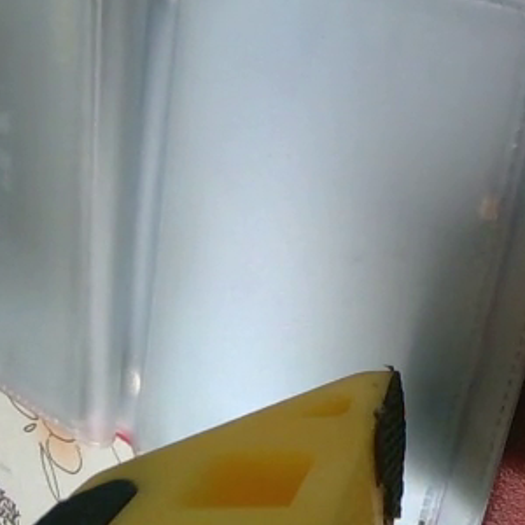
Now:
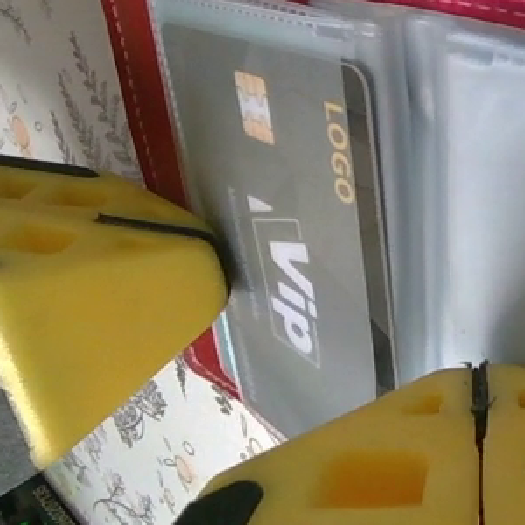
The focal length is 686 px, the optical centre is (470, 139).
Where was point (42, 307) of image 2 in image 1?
out of view
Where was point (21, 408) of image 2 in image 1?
out of view
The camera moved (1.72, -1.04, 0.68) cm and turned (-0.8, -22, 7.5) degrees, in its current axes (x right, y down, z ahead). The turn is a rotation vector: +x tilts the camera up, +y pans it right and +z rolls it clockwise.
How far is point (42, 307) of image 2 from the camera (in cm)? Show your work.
Match in image 1: out of view, so can't triangulate
Depth by eye ≈ 10.5 cm
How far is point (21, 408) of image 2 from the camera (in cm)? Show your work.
Match in image 1: out of view, so can't triangulate
Depth by eye ≈ 10.5 cm
